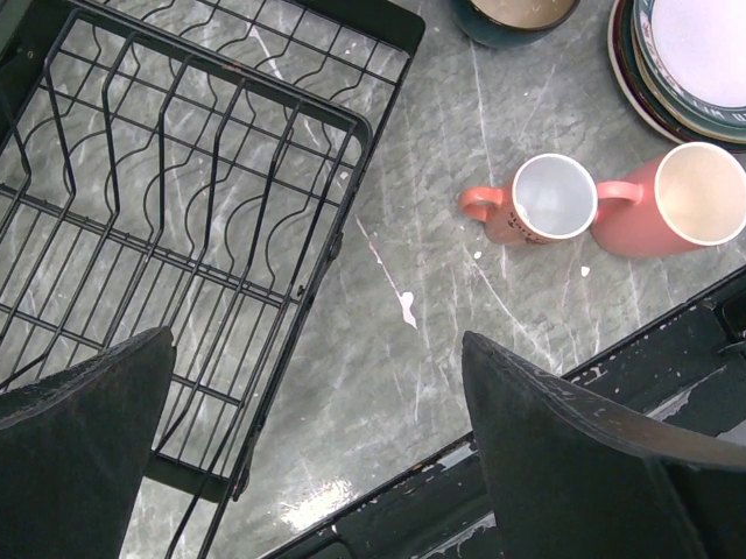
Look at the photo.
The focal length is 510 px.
Assuming the mug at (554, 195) stays put, should the small bowl at (502, 23) be carried down or up in the picture to reach it?
1. up
2. down
=> 2
Hey, if I nudge the gripper 14 cm forward, are the fingertips going to end up past the mug?
1. No
2. Yes
=> 1
The small bowl at (502, 23) to the left of the fingertips?
1. No
2. Yes
=> 1
